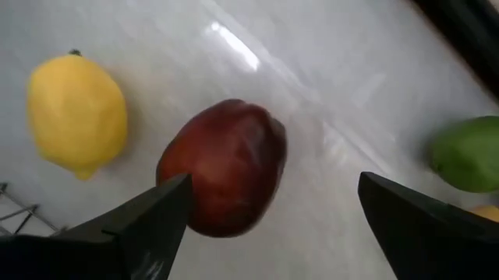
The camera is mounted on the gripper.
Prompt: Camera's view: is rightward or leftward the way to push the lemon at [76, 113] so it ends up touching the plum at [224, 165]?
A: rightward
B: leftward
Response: A

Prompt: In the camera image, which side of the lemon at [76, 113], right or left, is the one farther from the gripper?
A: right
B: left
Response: B

